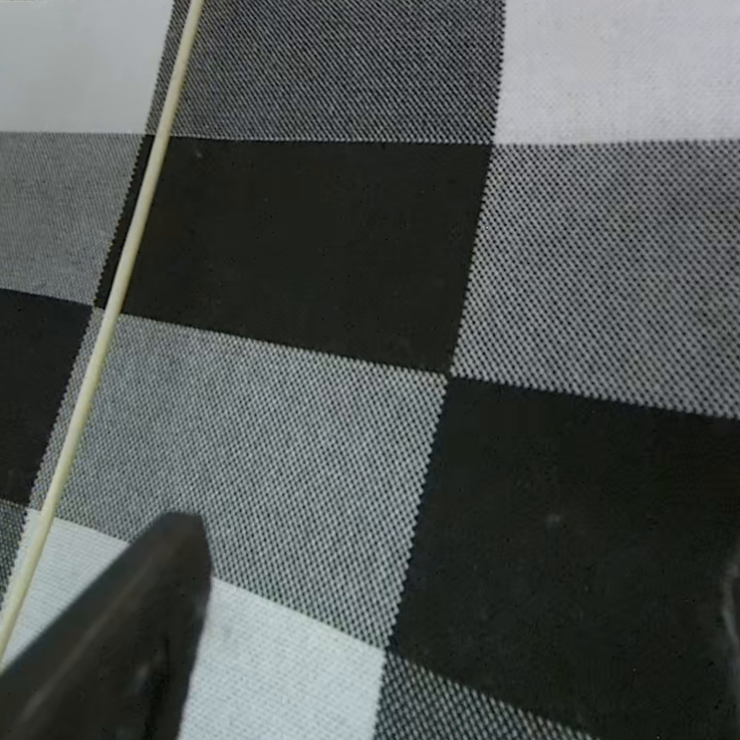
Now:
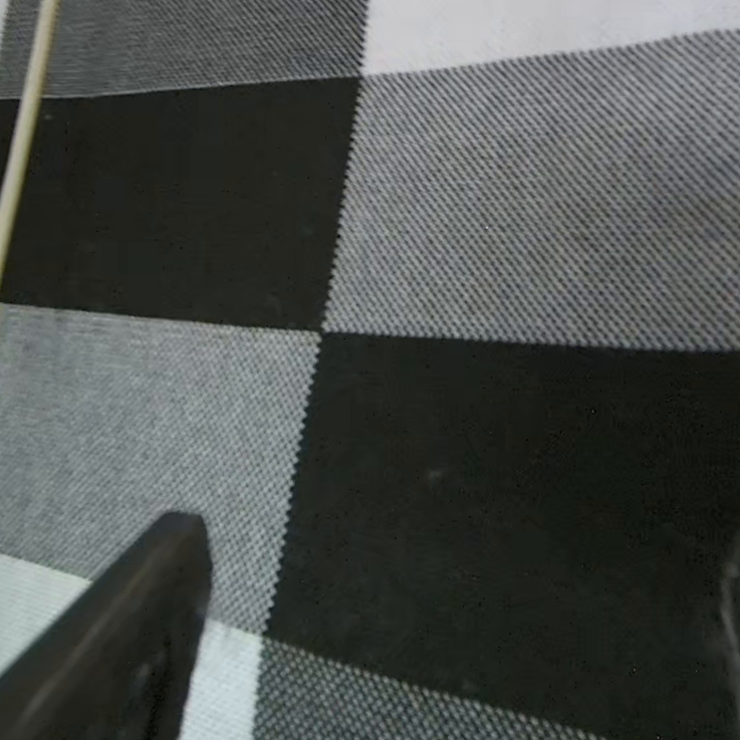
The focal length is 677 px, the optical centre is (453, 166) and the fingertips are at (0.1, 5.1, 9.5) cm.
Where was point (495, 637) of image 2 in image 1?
[608, 676]
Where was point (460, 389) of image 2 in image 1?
[581, 442]
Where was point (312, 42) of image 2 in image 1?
[447, 109]
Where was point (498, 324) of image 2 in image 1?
[617, 386]
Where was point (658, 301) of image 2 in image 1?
out of view
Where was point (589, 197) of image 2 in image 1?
[708, 276]
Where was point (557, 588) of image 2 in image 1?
[669, 638]
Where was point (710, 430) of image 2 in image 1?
out of view
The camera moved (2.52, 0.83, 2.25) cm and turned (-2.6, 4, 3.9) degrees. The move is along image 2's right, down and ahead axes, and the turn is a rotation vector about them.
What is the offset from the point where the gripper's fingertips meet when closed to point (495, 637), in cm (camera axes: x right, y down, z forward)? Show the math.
Match in image 1: (608, 676)
Lens distortion: small
Corrected for the turn = (608, 676) rotated by (2.6, -4, -3.9) degrees = (586, 613)
Shift in x = 586 − 495 = 91 px
Pixels from centre = 586 − 453 = 133 px
Depth = (focal length × move right − pixels from centre × move ahead) / shift = (677 × 2.52 − 133 × 2.25) / 91 = (1706.04 − 299.25) / 91 = 1406.79 / 91 = 15.5 cm
Right of the camera ≈ 0.9 cm
Down from the camera ≈ 10.1 cm
Offset = (right, down, depth) − fingertips = (0.9, 10.1, 15.5) − (0.1, 5.1, 9.5) = (0.8, 5.0, 6.0) cm
Between the fingers? no
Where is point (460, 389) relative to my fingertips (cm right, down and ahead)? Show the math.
Match in image 1: (581, 442)
Lens distortion: small
Corrected for the turn = (581, 442) rotated by (2.6, -4, -3.9) degrees = (548, 396)
Shift in x = 548 − 460 = 88 px
Pixels from centre = 548 − 453 = 95 px
Depth = (focal length × move right − pixels from centre × move ahead) / shift = (677 × 2.52 − 95 × 2.25) / 88 = (1706.04 − 213.75) / 88 = 1492.29 / 88 = 17.0 cm
Right of the camera ≈ 0.2 cm
Down from the camera ≈ 5.2 cm
Offset = (right, down, depth) − fingertips = (0.2, 5.2, 17.0) − (0.1, 5.1, 9.5) = (0.1, 0.1, 7.5) cm
Between the fingers? no
